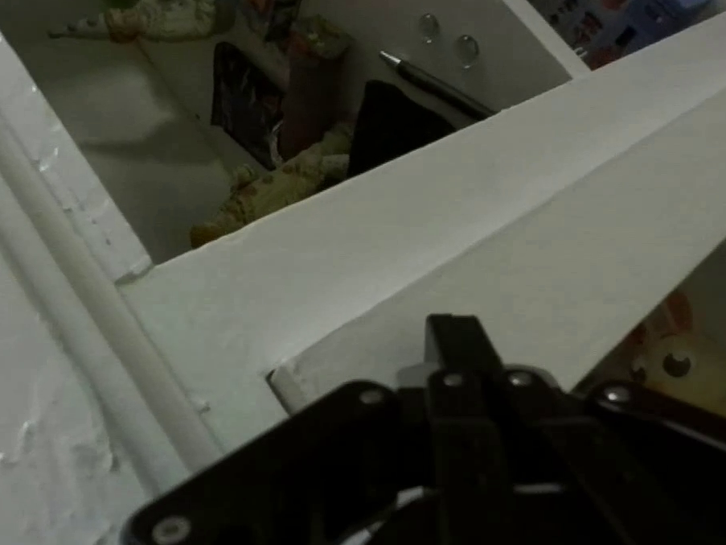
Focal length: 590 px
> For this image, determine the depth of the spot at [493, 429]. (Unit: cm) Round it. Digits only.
10
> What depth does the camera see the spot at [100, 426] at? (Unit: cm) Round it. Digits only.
14
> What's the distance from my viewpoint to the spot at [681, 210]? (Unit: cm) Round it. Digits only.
25
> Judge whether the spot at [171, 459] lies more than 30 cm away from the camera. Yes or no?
no
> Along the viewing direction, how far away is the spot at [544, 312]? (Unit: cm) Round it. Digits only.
20
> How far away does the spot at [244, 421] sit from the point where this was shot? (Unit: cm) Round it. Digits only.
15
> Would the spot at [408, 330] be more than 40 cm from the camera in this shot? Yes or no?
no
